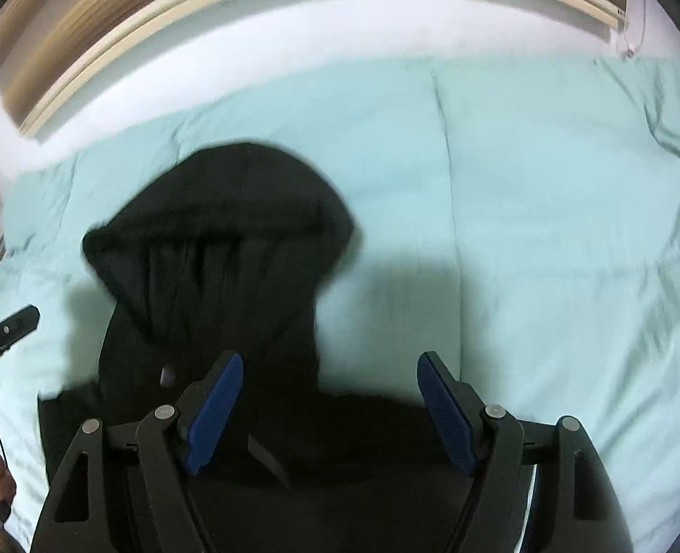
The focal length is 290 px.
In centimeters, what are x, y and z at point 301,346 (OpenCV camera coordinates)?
(-2.8, 5.0, 20.3)

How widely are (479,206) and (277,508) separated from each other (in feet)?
0.96

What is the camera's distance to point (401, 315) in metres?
0.22

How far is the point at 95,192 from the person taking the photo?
360 mm

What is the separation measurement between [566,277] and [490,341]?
0.10m

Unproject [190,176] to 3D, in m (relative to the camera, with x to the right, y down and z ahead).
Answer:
(-0.138, -0.093, 0.227)

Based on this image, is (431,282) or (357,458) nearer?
(357,458)

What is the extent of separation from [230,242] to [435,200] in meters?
0.19

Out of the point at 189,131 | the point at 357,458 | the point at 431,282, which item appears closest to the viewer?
the point at 357,458

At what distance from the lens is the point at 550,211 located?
0.699ft

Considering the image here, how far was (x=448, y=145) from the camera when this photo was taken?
252 mm

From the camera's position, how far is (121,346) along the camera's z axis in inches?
8.24

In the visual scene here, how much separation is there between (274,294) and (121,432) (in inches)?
6.22

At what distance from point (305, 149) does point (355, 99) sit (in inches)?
3.57

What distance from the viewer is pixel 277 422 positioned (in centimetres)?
17.5

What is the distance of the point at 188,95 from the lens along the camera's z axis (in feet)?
1.38

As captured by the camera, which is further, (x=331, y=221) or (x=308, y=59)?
(x=308, y=59)

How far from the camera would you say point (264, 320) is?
205mm

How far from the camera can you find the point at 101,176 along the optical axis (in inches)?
14.59

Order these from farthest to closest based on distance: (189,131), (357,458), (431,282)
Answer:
(189,131), (431,282), (357,458)

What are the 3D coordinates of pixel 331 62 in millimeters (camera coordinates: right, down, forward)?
(-9, -305, 325)

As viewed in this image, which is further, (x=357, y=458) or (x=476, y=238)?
(x=476, y=238)

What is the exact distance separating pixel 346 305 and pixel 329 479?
135 mm
